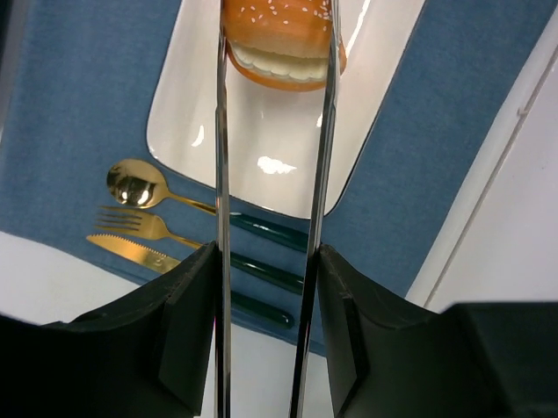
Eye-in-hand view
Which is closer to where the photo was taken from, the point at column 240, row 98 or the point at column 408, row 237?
The point at column 240, row 98.
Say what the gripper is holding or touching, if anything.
It appears to be holding the bun-like item between its two long metal fingers.
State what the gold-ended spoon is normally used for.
scooping and eating food
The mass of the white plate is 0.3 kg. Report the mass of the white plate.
The white plate has a mass of 0.3 kg.
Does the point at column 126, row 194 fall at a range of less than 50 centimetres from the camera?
Yes.
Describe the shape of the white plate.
rectangular with rounded corners
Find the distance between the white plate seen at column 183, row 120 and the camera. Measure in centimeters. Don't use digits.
Twenty-five centimetres.
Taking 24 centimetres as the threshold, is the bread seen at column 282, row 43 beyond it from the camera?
No.
